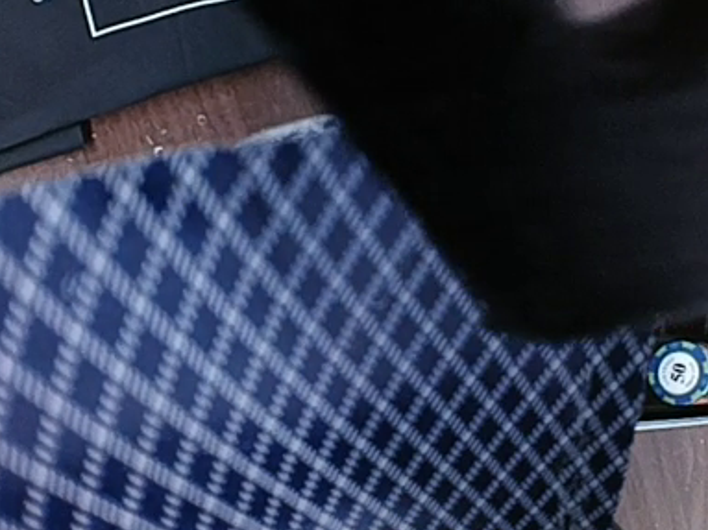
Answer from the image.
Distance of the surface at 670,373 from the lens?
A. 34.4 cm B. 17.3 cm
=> A
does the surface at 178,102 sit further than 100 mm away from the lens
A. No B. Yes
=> B
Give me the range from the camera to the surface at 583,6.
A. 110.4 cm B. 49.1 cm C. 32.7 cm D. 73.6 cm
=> C
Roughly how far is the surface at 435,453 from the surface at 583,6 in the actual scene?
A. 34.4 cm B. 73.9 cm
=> A
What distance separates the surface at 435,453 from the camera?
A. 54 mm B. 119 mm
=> A
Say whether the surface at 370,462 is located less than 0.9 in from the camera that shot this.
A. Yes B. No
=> B
